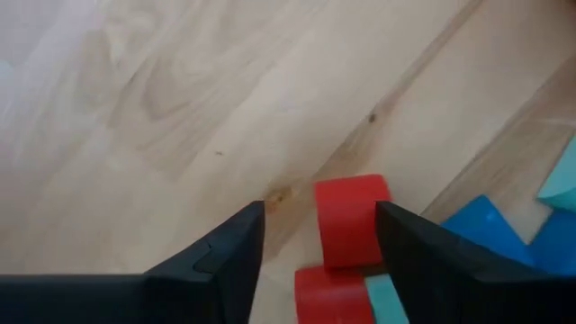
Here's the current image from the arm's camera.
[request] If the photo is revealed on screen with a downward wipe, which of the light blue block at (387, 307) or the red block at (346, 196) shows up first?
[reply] The red block
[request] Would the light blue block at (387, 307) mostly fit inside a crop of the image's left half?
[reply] No
